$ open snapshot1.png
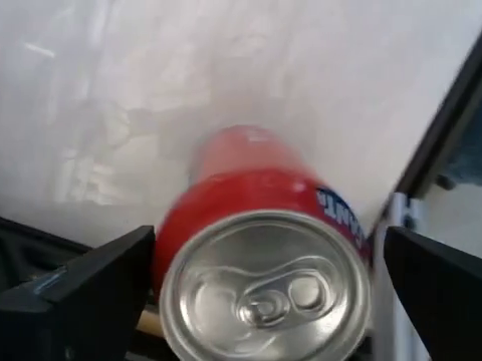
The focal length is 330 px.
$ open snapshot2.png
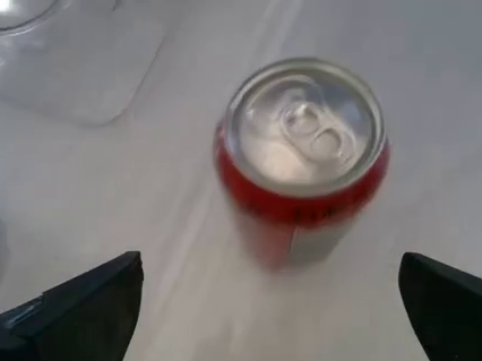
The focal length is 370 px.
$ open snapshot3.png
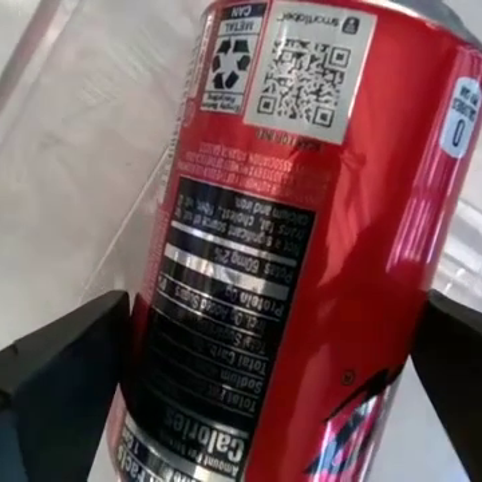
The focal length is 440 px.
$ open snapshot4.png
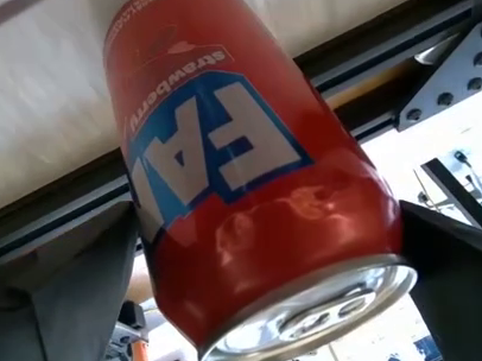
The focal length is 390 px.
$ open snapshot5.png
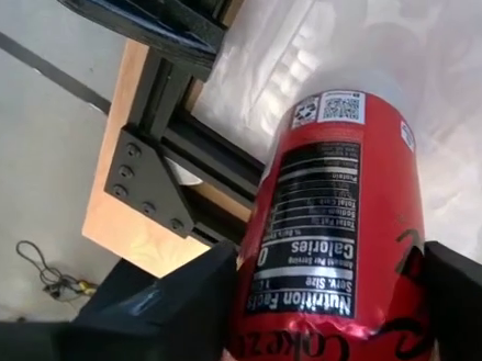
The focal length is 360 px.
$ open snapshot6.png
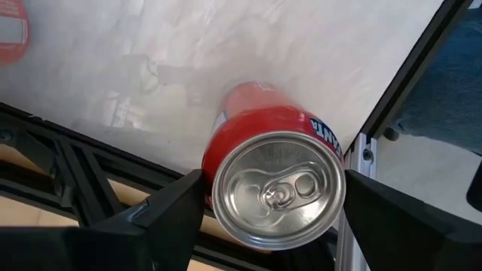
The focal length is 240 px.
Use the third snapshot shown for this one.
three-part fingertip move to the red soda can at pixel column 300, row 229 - right 0cm, up 3cm and back 2cm
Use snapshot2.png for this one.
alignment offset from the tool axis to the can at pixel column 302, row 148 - right 2cm and up 3cm
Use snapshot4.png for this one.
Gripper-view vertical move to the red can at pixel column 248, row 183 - up
